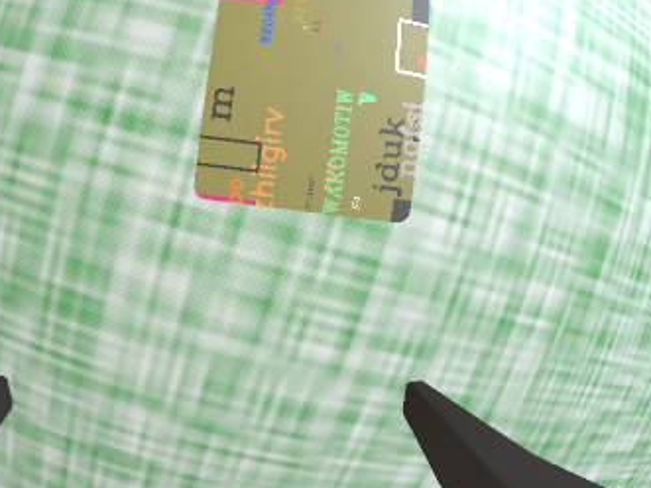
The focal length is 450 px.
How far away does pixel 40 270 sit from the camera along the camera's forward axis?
0.319 ft

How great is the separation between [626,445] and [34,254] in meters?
0.232

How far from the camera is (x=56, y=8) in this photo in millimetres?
86

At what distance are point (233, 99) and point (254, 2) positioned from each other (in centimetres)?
2.5

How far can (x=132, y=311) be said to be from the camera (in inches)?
4.09

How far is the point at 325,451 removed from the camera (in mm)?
122

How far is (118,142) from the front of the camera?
0.096 m

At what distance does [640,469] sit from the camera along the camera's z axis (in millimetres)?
162

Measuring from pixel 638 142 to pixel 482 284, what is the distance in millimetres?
78

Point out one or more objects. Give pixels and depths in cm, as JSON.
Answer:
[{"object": "card", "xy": [317, 58], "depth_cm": 10.1}]

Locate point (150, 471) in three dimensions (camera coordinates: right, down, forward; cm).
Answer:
(-4.9, 6.8, 11.3)

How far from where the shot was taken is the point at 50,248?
0.318 feet

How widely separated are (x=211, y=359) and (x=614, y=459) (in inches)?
6.95

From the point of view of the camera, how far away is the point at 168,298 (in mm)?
105

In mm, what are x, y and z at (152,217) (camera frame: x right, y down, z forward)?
(-41, -6, 101)
